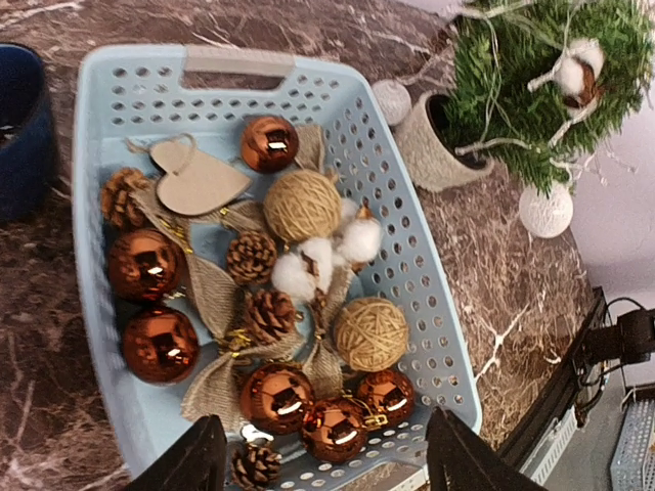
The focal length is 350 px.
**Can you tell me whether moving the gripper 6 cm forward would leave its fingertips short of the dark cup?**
yes

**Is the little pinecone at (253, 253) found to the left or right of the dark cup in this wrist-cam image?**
right

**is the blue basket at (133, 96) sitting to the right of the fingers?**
no

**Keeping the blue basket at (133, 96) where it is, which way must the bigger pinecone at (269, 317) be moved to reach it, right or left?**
left

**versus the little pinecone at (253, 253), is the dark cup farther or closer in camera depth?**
closer

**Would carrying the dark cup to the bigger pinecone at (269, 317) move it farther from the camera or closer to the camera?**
farther

